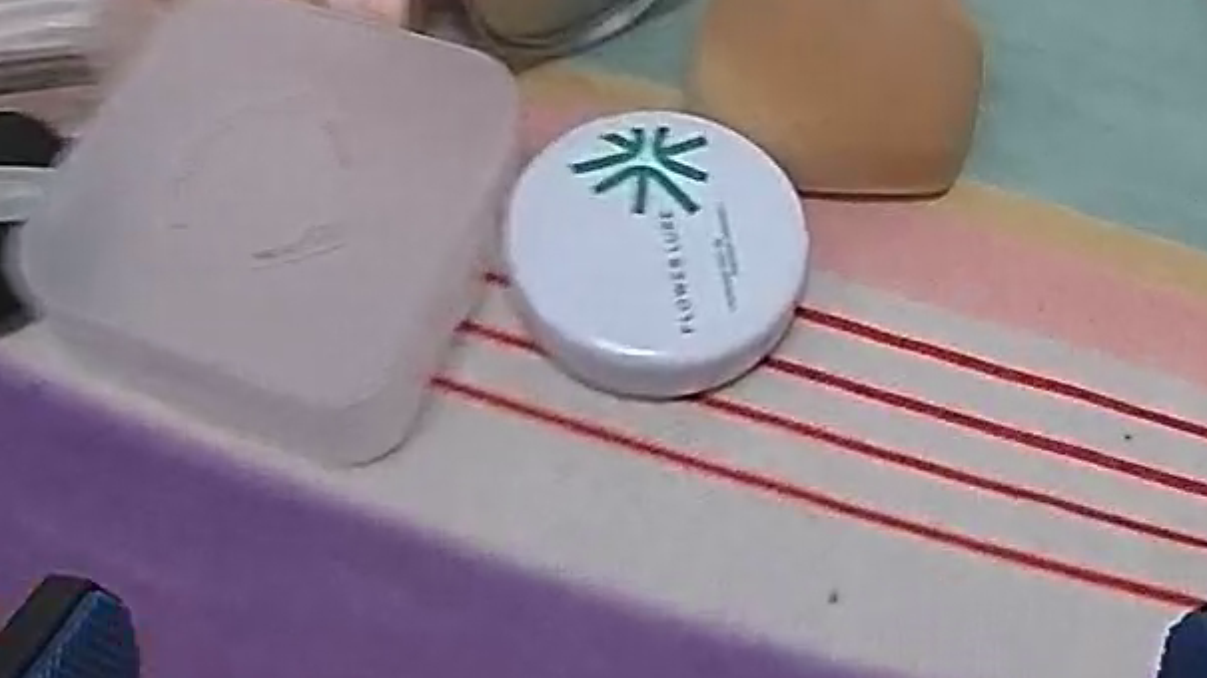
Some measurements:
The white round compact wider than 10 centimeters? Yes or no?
no
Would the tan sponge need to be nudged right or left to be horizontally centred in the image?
left
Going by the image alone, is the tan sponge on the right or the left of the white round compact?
right
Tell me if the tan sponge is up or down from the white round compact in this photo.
up
